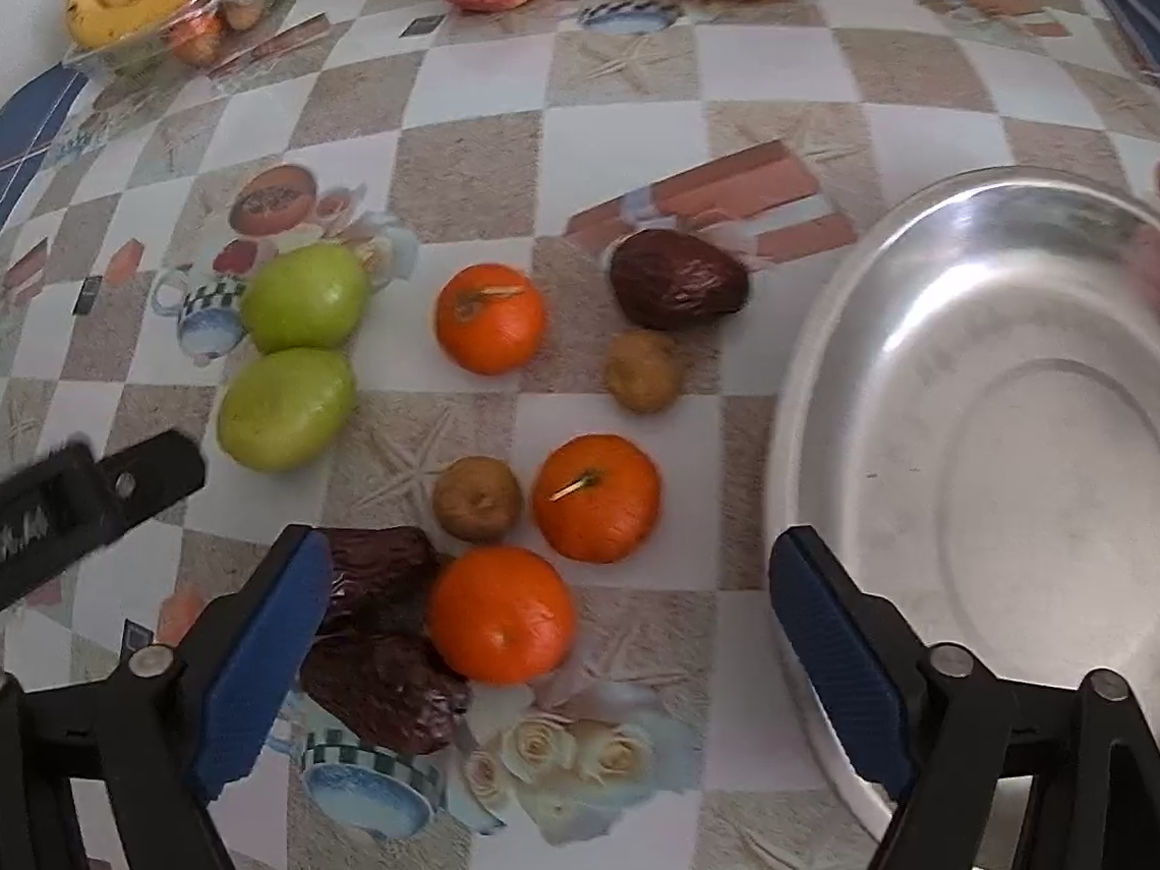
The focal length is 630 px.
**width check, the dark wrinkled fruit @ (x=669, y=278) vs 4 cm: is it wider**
no

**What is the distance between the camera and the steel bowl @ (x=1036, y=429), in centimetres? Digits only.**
15.7

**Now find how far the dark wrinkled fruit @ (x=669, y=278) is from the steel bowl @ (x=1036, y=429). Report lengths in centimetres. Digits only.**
13.4

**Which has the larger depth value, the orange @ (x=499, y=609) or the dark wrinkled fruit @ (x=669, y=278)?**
dark wrinkled fruit

